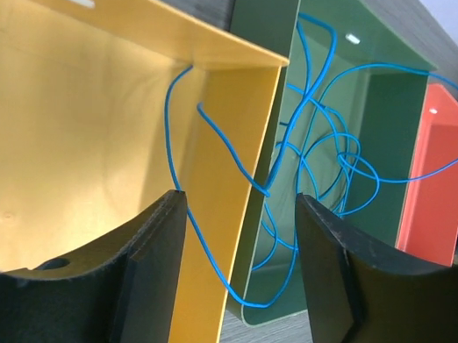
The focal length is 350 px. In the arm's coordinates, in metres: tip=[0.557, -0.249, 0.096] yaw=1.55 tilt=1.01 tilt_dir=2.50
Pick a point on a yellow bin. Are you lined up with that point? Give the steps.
Yellow bin: pixel (75, 54)
Spot straight below the gripper: (158, 178)
Error right in the image ≈ -0.042 m
Error up in the image ≈ 0.064 m
Image right, in the arm's axes = (cos(yaw), sin(yaw)) = (cos(1.55), sin(1.55)) = (0.021, 1.000)
Image up, in the arm's axes = (-sin(yaw), cos(yaw)) = (-1.000, 0.021)
Move = error right · image right + error up · image up = -0.042 · (0.021, 1.000) + 0.064 · (-1.000, 0.021) = (-0.065, -0.041) m
Target = tip + move = (0.557, -0.249) + (-0.065, -0.041) = (0.492, -0.290) m
Length of the move = √((-0.065)² + (-0.041)²) = 0.077 m
Lined up (within 0.02 m)? 0.077 ≥ 0.02, so no
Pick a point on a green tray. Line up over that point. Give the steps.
Green tray: pixel (380, 103)
Spot straight below the gripper: (158, 178)
Error right in the image ≈ 0.223 m
Error up in the image ≈ 0.049 m
Image right, in the arm's axes = (cos(yaw), sin(yaw)) = (cos(1.55), sin(1.55)) = (0.021, 1.000)
Image up, in the arm's axes = (-sin(yaw), cos(yaw)) = (-1.000, 0.021)
Move = error right · image right + error up · image up = 0.223 · (0.021, 1.000) + 0.049 · (-1.000, 0.021) = (-0.044, 0.224) m
Target = tip + move = (0.557, -0.249) + (-0.044, 0.224) = (0.513, -0.025) m
Length of the move = √((-0.044)² + 0.224²) = 0.228 m
Already lined up (within 0.02 m)? 0.228 ≥ 0.02, so no
